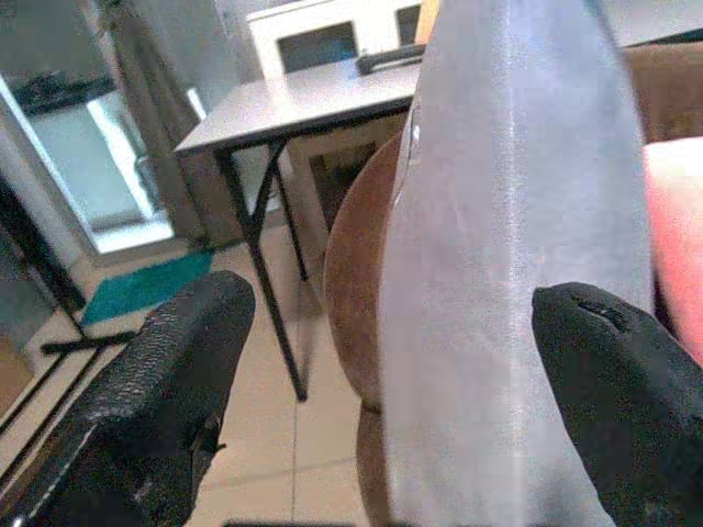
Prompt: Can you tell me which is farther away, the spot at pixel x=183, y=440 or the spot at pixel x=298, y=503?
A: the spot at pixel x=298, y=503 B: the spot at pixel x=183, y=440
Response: A: the spot at pixel x=298, y=503

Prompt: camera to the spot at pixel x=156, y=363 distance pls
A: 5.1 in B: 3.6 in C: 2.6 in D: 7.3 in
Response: C: 2.6 in

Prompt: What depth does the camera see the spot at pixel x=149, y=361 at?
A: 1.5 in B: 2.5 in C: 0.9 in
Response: B: 2.5 in

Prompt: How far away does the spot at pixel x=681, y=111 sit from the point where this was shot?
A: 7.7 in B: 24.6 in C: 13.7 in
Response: B: 24.6 in

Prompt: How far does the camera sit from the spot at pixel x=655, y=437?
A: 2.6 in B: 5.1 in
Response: A: 2.6 in

